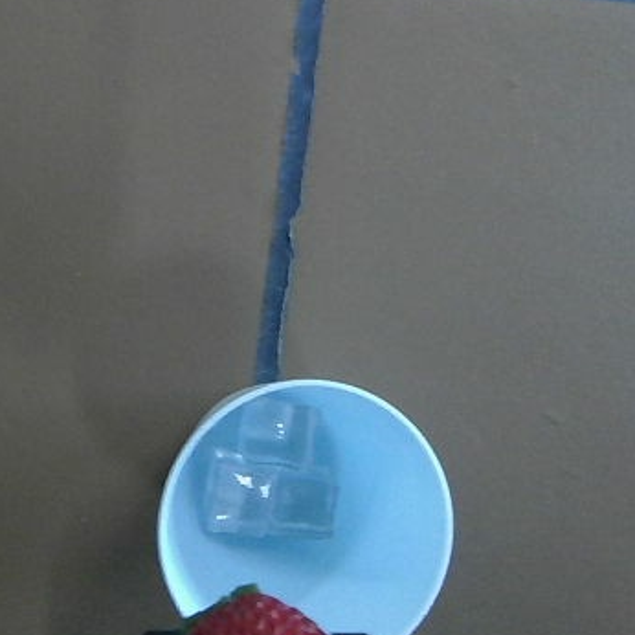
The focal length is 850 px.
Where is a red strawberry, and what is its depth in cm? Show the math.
Pixel: (248, 626)
Endpoints: (189, 623), (312, 623)
Size in pixels = 312 - 189 = 123 px
Real size ≈ 2.2 cm
Distance = focal length * real size / size in pixels = 850 * 2.2 / 123 = 15.2 cm
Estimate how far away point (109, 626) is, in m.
0.300
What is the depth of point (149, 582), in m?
0.302
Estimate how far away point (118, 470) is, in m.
0.304
